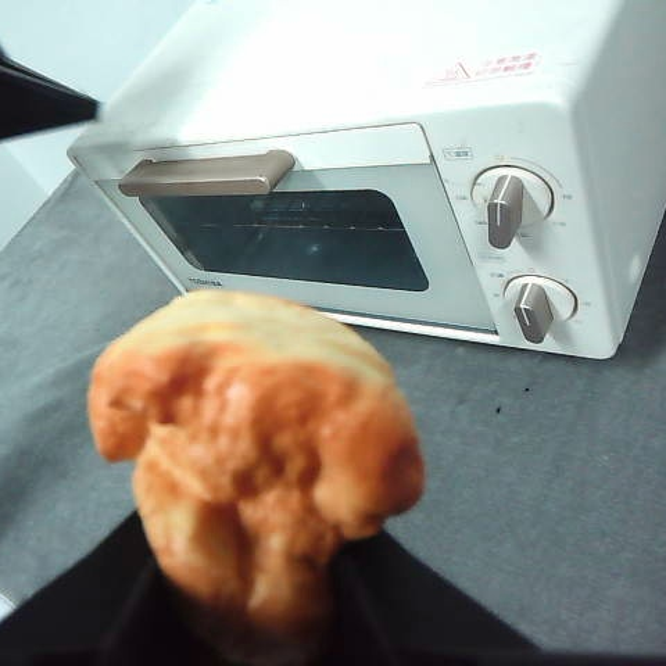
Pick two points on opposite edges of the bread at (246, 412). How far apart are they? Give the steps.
Actual size ≈ 4.8 cm
Endpoints: (185, 296), (326, 566)
Size in pixels = √((326 − 185)² + (566 − 296)²) = 305 px
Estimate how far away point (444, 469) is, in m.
0.391
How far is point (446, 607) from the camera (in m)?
0.073
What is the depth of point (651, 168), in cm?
35.2
